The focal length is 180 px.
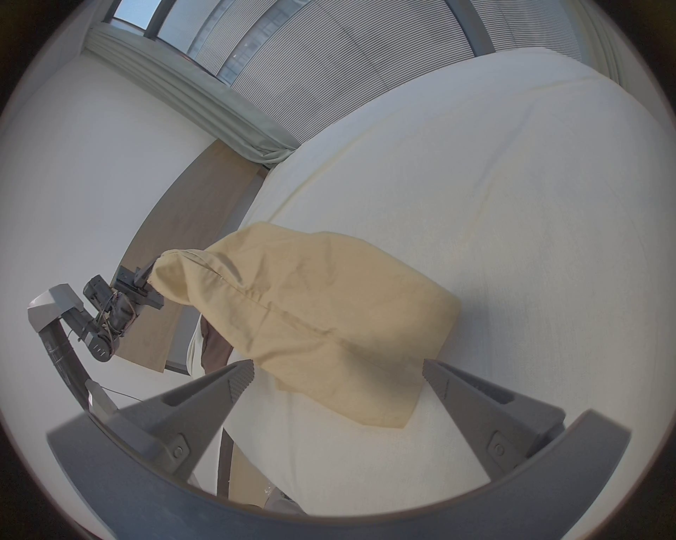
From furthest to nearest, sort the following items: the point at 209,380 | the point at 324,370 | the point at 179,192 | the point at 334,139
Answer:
the point at 179,192
the point at 334,139
the point at 324,370
the point at 209,380

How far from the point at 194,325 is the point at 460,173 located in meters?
1.142

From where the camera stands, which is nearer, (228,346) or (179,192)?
(228,346)

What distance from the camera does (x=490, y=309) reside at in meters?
0.144

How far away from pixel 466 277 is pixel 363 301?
118 millimetres

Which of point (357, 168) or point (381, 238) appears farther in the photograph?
point (357, 168)

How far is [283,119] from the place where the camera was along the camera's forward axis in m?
1.003

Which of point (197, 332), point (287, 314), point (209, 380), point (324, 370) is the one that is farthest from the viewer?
point (197, 332)

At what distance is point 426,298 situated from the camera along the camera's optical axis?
16.4 centimetres

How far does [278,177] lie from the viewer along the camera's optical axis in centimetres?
93.1

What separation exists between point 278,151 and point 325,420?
4.606 feet

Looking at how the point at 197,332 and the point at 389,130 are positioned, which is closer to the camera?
the point at 389,130

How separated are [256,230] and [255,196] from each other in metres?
1.061

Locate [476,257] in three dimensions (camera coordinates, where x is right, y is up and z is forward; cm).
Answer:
(15.6, 1.5, 17.2)

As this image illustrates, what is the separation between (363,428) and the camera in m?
0.166

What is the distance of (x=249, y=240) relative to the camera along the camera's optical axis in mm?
264

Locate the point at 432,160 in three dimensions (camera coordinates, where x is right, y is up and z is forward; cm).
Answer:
(17.4, 19.8, 27.5)

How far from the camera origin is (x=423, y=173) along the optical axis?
0.276 meters

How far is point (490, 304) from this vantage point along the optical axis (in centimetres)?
14.5

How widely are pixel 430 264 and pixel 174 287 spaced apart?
1.281 ft

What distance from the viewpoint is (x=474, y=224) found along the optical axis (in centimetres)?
18.7

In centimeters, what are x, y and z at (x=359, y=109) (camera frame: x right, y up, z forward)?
(12.0, 85.0, 76.3)

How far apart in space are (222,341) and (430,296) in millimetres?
535
